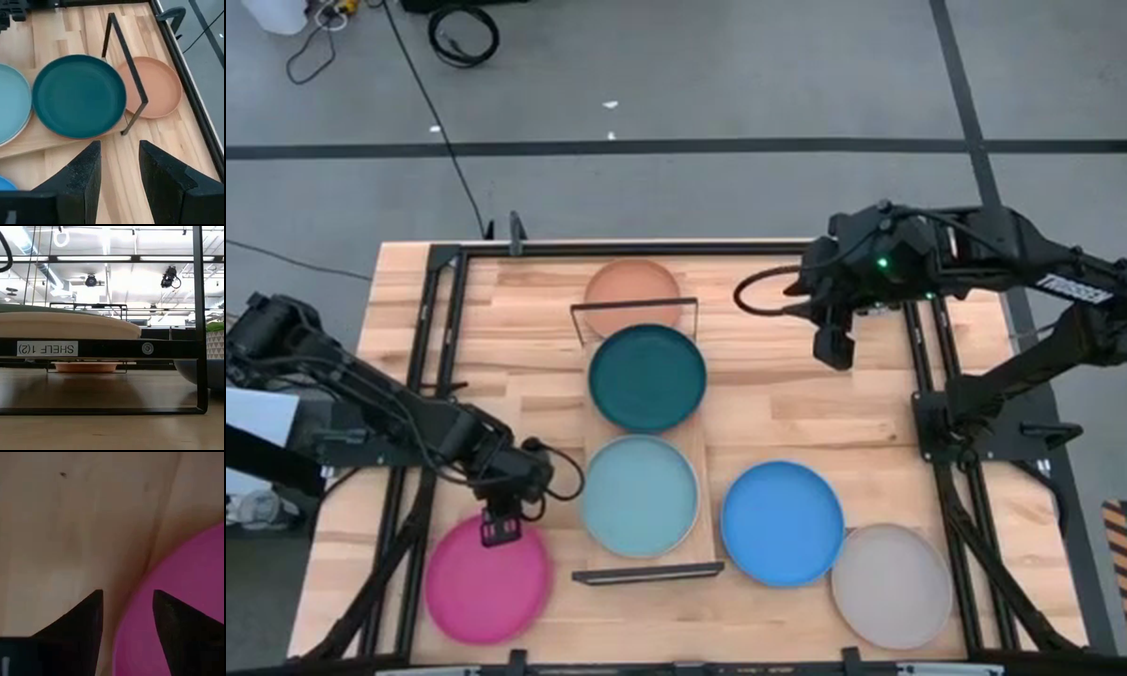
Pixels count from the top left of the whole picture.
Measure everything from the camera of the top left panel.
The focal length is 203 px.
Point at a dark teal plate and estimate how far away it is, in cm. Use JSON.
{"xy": [79, 95], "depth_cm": 42.8}
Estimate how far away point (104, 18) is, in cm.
64.3
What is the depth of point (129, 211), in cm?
42.1
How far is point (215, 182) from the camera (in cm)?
6.3
